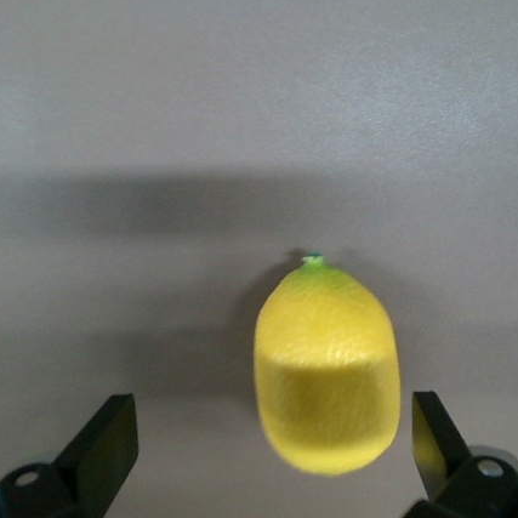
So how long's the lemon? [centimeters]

I make the lemon about 9.1 cm.

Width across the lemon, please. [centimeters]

I'd say 5.6 cm.

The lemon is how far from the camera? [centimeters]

Somewhere near 17.3 cm.

